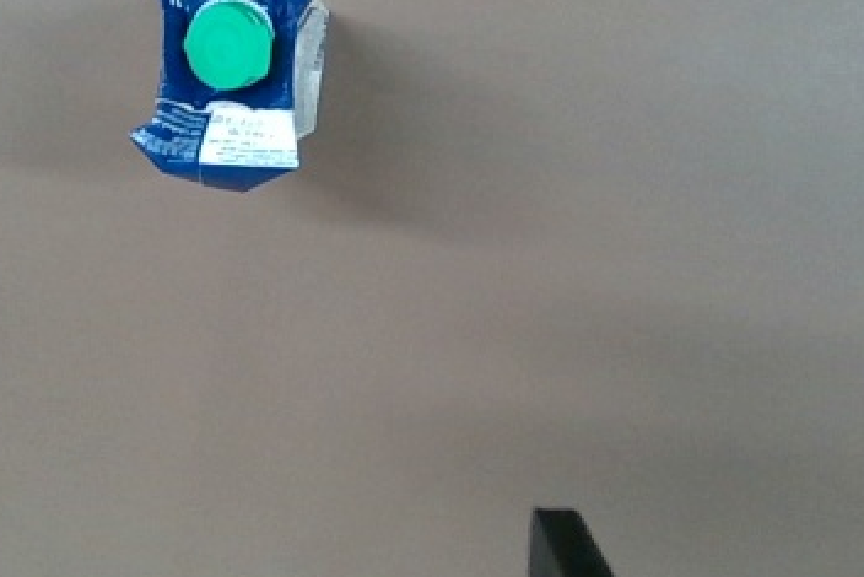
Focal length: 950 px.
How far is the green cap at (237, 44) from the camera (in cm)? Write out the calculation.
Physical size ~ 3.1 cm
Edges: (185, 44), (271, 44)
Size in pixels = 271 - 185 = 86 px
Distance from the camera = focal length * physical size / size in pixels = 950 * 3.1 / 86 = 34.2 cm
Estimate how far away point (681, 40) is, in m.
0.529
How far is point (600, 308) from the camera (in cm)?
55.3
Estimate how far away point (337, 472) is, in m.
0.573
